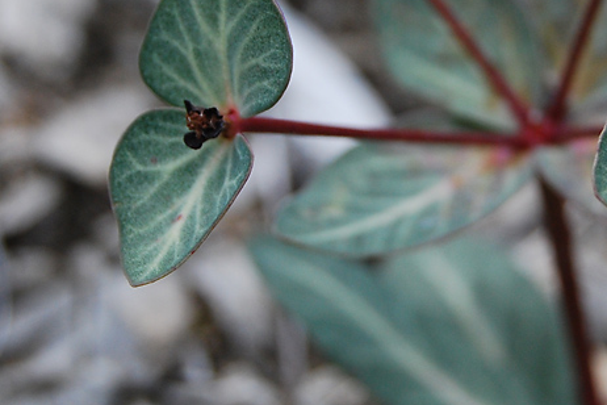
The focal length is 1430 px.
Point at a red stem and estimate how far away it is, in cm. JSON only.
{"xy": [410, 134], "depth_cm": 10.3}
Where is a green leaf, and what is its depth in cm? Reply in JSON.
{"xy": [409, 357], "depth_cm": 12.7}
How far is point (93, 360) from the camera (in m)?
0.13
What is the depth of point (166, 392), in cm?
13.3
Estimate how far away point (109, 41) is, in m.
0.16
